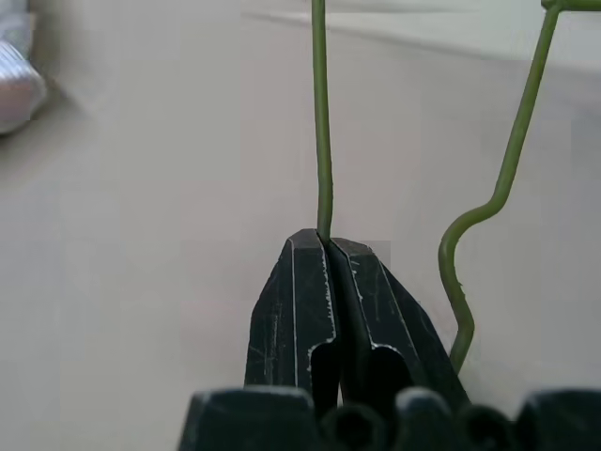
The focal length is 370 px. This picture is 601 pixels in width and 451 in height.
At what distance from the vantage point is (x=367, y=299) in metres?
0.066

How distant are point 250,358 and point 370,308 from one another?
0.022 metres

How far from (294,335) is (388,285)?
0.83 inches

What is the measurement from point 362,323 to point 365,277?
0.41 inches

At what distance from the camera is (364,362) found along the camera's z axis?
0.196ft

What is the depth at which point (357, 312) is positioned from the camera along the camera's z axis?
0.064 metres

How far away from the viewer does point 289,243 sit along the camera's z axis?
3.19 inches

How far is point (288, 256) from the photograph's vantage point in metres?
0.076

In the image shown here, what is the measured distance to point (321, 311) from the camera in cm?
6.4

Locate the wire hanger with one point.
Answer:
[322, 122]

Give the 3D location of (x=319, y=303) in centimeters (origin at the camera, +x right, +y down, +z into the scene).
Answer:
(0.4, 1.4, 6.5)

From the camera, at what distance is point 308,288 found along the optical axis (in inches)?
2.66

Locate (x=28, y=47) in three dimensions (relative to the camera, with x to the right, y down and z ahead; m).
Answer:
(-0.147, -0.097, 0.202)

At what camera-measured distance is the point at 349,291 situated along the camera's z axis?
6.8 centimetres
